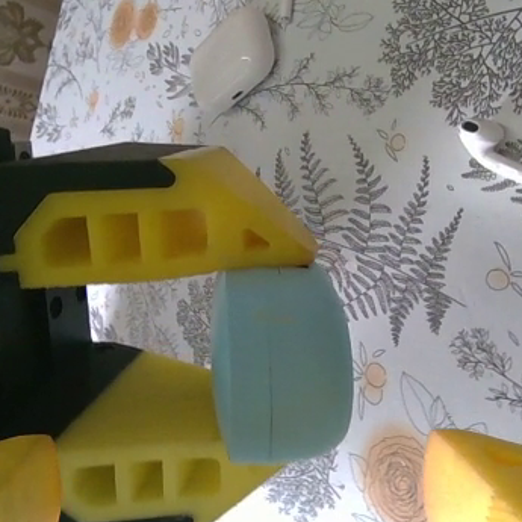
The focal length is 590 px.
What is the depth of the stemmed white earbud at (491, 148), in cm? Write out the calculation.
True size ≈ 2.6 cm
Opposite edges: (472, 120), (513, 180)
Apparent size = √((513 - 472)² + (180 - 120)²) = 73 px
Distance from the camera = focal length · true size / apparent size = 590 · 2.6 / 73 = 21.0 cm
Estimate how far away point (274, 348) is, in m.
0.114
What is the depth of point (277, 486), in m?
0.288
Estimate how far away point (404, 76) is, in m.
0.256
